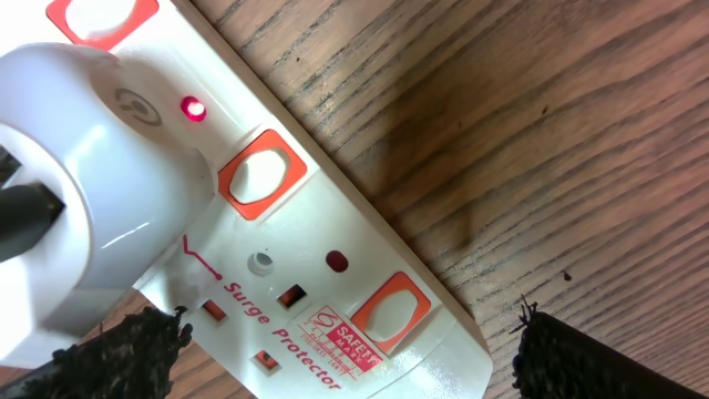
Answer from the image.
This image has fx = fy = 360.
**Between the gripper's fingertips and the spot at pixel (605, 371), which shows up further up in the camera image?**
the gripper's fingertips

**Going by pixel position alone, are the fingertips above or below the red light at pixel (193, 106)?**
below

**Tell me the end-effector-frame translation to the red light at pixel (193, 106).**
left 4.0 centimeters, up 5.4 centimeters, forward 2.0 centimeters

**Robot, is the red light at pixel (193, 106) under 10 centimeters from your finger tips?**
yes

